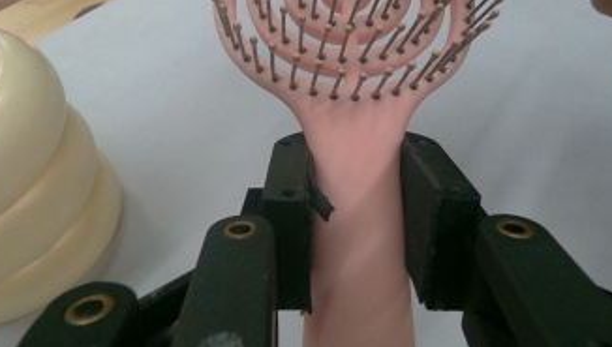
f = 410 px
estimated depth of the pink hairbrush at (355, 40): 83 millimetres
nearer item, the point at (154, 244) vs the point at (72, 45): the point at (154, 244)
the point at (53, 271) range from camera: 181 millimetres
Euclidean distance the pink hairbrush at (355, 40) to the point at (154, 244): 170 millimetres
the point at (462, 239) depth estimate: 68 millimetres
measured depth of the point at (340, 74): 81 millimetres
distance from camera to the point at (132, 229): 219 millimetres
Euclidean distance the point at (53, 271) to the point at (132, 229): 44 millimetres
